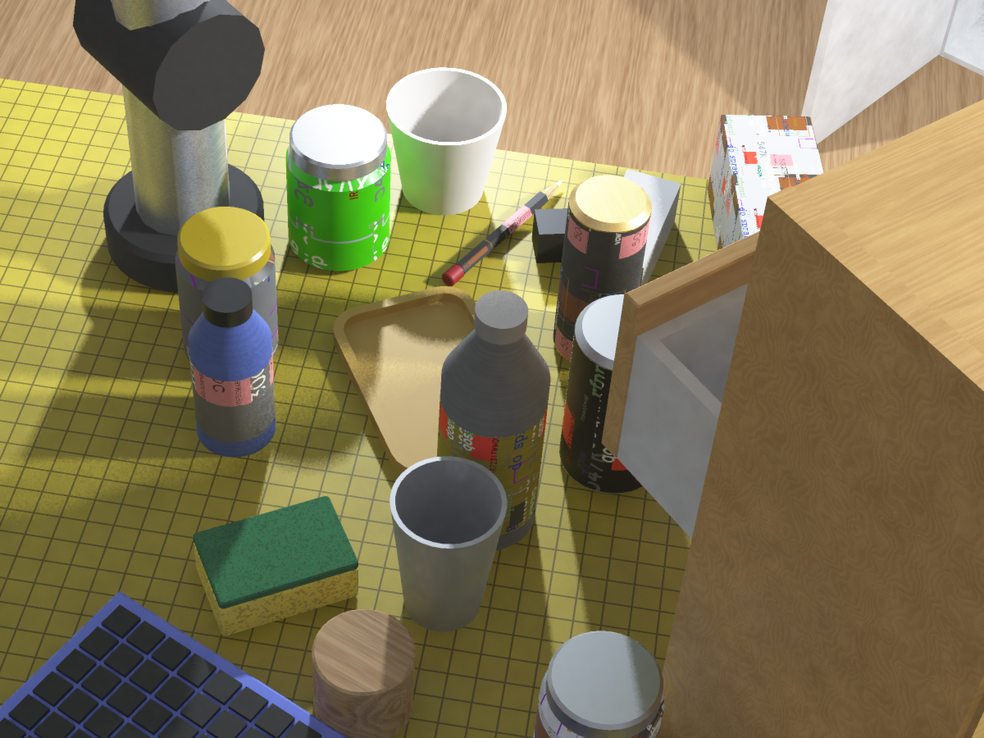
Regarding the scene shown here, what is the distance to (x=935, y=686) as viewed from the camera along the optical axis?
81.1cm

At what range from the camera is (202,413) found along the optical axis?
1179mm

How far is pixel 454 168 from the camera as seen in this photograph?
132.0 centimetres

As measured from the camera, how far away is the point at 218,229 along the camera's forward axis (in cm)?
119.0

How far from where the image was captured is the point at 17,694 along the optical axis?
1056 mm

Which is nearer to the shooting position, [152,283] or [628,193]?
[628,193]

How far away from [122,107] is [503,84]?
124.5 cm

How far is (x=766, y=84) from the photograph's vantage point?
8.700ft

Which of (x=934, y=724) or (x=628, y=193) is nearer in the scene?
(x=934, y=724)

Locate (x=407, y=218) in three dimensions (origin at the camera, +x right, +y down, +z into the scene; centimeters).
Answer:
(-6.2, -10.9, 136.0)

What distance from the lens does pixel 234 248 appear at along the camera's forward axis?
1180 mm

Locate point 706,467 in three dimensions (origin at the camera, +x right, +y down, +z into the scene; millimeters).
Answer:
(108, 50, 946)

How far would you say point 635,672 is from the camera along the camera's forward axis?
3.143 ft

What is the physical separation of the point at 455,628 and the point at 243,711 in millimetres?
139

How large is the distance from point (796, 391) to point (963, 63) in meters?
2.021

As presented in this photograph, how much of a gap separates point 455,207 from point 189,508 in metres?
0.322

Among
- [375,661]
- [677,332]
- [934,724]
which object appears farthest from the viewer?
[375,661]
